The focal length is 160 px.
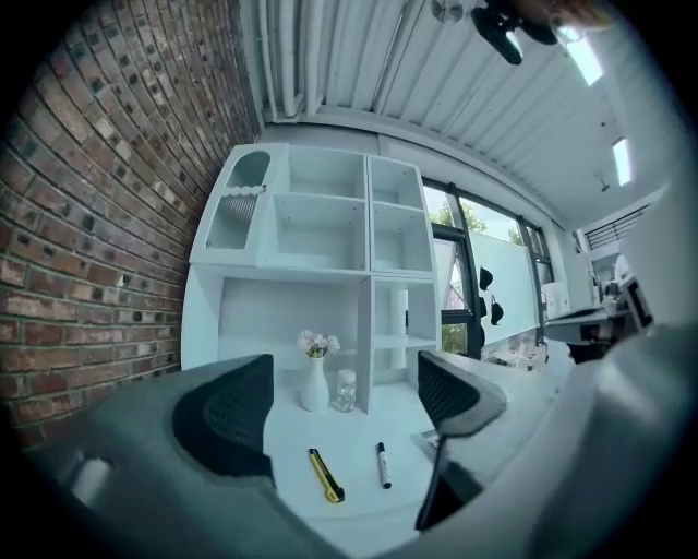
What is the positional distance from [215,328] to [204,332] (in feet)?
0.292

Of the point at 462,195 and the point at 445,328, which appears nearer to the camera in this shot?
the point at 445,328

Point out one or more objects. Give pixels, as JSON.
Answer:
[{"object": "knife", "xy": [324, 476]}]

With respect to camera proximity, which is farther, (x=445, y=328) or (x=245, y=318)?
(x=445, y=328)

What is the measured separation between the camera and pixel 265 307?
2.583 feet

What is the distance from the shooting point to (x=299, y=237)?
32.87 inches

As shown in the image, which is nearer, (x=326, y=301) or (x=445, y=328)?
(x=326, y=301)

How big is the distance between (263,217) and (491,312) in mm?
2167

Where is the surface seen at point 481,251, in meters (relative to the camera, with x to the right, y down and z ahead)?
(1.553, -0.280, 1.600)

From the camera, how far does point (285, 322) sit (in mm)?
792

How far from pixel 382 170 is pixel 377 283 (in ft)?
2.090

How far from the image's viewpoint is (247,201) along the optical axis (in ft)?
1.865

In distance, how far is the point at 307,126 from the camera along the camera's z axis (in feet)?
3.853

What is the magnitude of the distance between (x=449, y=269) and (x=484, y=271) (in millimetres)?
421

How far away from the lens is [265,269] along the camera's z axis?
556 mm

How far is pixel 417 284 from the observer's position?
2.150 ft

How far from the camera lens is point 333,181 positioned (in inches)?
35.86

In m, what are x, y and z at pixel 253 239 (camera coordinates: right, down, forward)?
(-0.338, -0.129, 0.535)
